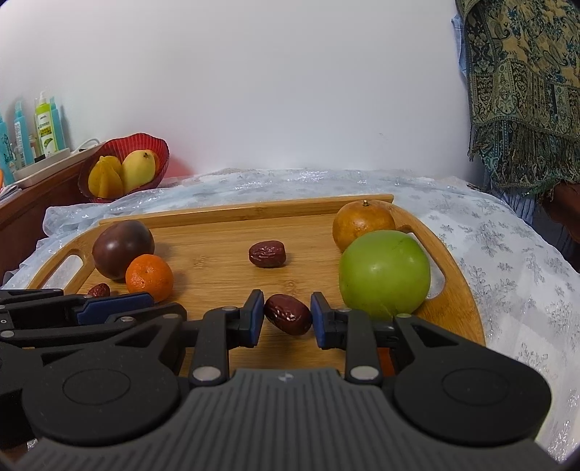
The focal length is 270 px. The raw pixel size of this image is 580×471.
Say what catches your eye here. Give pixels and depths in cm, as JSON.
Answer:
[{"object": "green apple", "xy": [385, 274], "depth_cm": 14.1}, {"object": "orange", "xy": [363, 223], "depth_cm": 20.8}, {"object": "pale glittery cloth", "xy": [508, 246], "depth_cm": 23.9}, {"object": "wrinkled date", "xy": [267, 254], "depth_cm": 22.0}]

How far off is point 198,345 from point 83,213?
1.463 feet

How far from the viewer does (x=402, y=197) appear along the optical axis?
0.37 metres

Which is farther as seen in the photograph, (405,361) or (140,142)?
(140,142)

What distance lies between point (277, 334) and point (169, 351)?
0.342 feet

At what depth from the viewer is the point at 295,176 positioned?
0.48 meters

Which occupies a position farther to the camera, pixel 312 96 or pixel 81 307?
pixel 312 96

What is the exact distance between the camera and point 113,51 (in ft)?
1.59

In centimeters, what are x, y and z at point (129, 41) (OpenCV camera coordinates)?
(-40.7, -49.0, 47.5)

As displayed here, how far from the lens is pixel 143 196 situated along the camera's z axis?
0.41 meters

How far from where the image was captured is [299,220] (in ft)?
0.97

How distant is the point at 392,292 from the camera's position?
0.456 feet

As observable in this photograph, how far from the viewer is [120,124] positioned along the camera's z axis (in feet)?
1.93

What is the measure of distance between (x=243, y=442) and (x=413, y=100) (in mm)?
652

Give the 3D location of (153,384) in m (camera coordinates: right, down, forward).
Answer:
(-0.030, 0.034, 0.047)

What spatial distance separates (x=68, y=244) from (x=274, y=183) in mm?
333

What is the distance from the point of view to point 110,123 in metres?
0.59

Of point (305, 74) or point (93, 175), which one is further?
point (305, 74)
